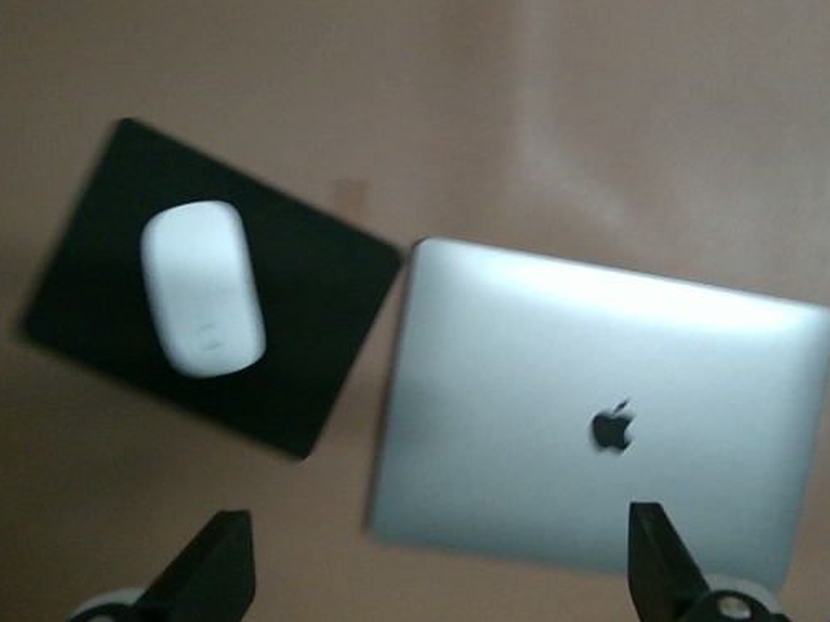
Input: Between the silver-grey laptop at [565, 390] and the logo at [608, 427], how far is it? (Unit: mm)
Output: 40 mm
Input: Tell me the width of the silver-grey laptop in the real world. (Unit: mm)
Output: 210 mm
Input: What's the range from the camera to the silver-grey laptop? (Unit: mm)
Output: 440 mm
